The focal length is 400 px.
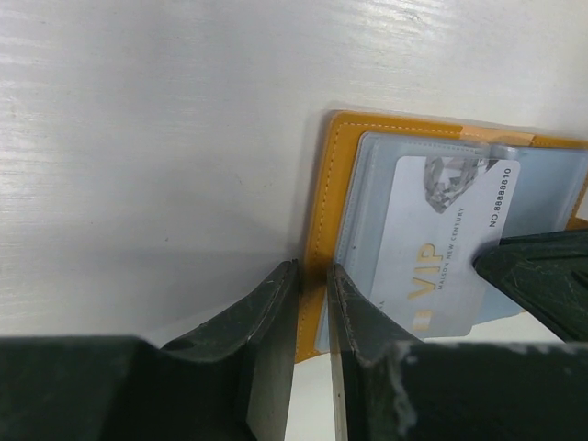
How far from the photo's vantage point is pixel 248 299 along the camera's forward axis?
105mm

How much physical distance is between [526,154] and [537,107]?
0.02 meters

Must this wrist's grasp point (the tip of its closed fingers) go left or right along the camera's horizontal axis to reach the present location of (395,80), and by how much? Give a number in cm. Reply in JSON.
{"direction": "right", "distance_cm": 2.7}

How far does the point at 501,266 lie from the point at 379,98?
0.09m

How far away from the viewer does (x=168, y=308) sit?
139mm

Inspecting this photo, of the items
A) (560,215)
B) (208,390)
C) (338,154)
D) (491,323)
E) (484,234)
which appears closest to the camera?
(208,390)

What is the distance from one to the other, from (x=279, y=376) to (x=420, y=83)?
0.353ft

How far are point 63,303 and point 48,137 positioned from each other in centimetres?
5.1

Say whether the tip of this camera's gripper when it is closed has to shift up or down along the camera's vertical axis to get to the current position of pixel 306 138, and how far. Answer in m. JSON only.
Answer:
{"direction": "up", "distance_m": 0.045}

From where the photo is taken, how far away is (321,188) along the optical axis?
0.14m

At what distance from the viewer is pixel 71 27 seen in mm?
97

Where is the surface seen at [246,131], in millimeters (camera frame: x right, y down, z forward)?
(-14, -27, 123)

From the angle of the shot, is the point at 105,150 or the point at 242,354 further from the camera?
the point at 105,150

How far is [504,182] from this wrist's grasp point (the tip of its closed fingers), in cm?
9.1

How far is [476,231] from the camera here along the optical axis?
16.8 centimetres

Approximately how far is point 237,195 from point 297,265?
0.03 metres

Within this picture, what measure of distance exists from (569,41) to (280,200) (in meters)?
0.14

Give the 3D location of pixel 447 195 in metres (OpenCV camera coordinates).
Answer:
(0.062, -0.010, 0.156)

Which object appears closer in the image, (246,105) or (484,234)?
(246,105)

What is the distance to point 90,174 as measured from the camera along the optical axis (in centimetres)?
11.2

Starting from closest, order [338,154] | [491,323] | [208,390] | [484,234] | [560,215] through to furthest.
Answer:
[208,390] < [338,154] < [484,234] < [560,215] < [491,323]

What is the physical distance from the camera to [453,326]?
191mm

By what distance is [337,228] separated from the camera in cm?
14.8

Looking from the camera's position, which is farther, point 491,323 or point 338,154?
point 491,323

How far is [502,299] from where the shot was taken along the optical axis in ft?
0.67

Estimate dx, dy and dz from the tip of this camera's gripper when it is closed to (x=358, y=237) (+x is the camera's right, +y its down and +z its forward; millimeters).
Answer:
(17, -12, 1)

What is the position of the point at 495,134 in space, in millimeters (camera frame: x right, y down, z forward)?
(85, -36, 161)
